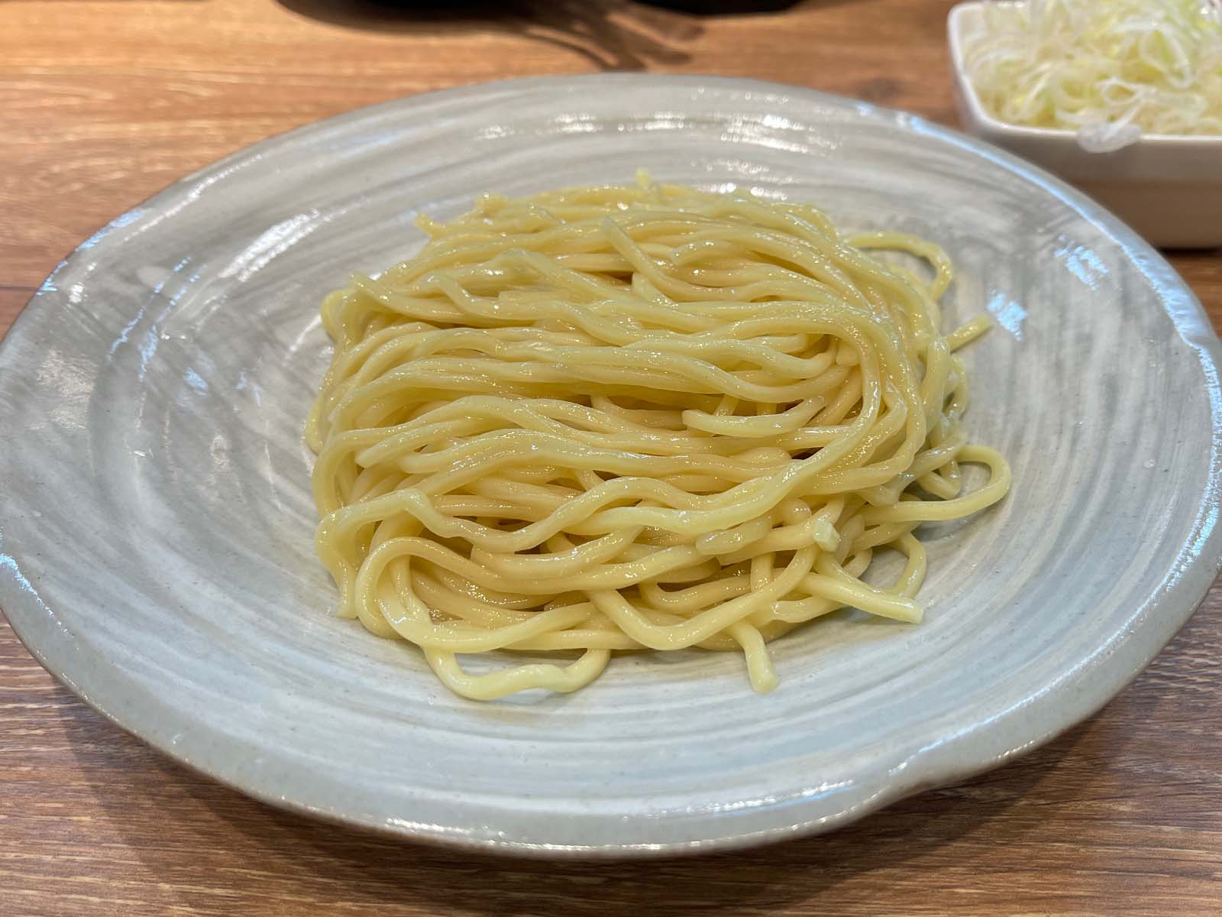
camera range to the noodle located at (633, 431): 0.329 meters
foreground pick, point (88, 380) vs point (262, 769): point (262, 769)
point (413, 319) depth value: 0.361 meters
